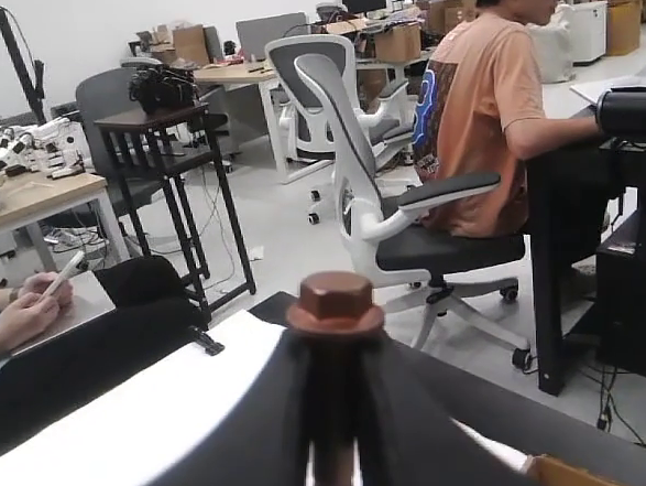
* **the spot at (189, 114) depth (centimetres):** 206
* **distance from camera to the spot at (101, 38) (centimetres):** 435
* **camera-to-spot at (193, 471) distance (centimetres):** 7
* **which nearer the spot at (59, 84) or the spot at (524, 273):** spot at (524, 273)
